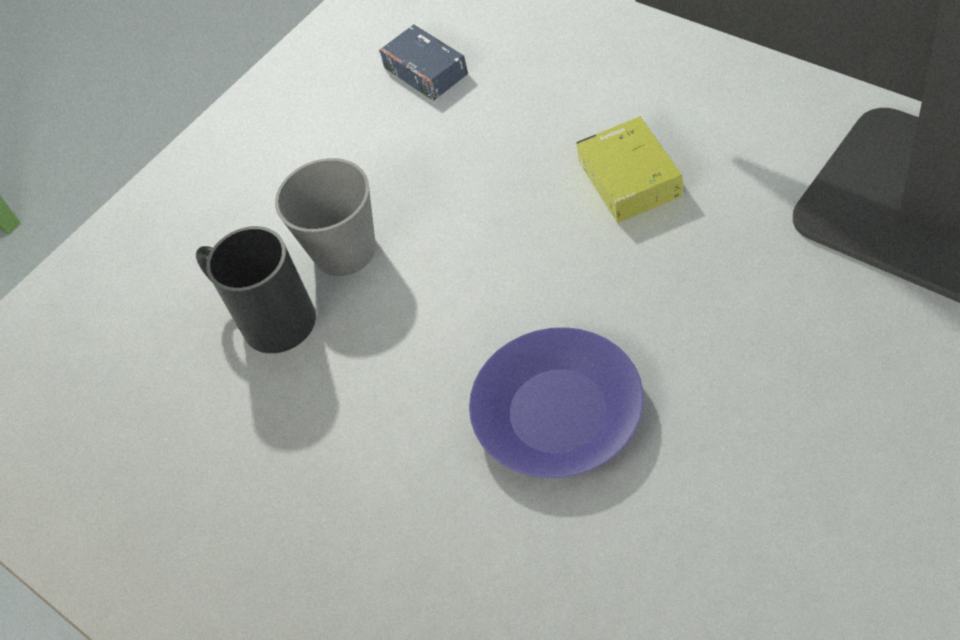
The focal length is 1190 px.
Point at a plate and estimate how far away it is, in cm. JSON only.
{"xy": [556, 402], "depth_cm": 98.4}
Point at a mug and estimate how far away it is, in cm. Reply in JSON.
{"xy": [267, 303], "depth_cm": 100.8}
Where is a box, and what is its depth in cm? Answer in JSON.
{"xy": [629, 169], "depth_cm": 108.3}
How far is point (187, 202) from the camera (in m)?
1.19
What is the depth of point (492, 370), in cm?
99.6
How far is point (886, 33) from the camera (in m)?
0.93
